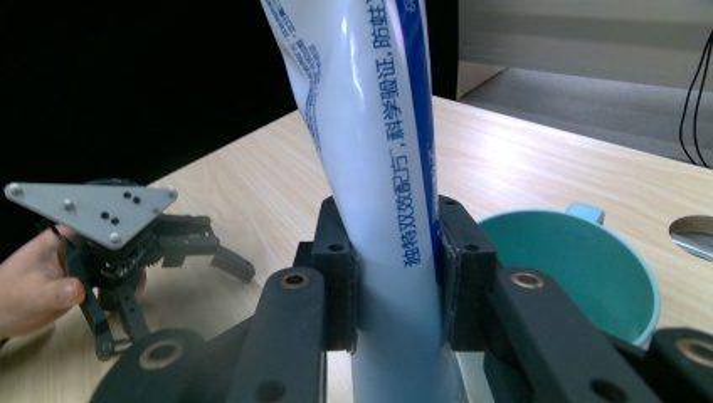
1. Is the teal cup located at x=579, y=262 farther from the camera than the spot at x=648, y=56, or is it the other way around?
Looks like the spot at x=648, y=56.
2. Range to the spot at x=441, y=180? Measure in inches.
Maybe 15.6 in.
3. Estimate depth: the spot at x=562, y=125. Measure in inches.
Maybe 60.7 in.
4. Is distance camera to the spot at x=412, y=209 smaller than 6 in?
yes
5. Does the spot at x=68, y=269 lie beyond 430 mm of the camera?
no
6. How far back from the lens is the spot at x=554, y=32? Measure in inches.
The spot at x=554, y=32 sits about 53.8 in away.
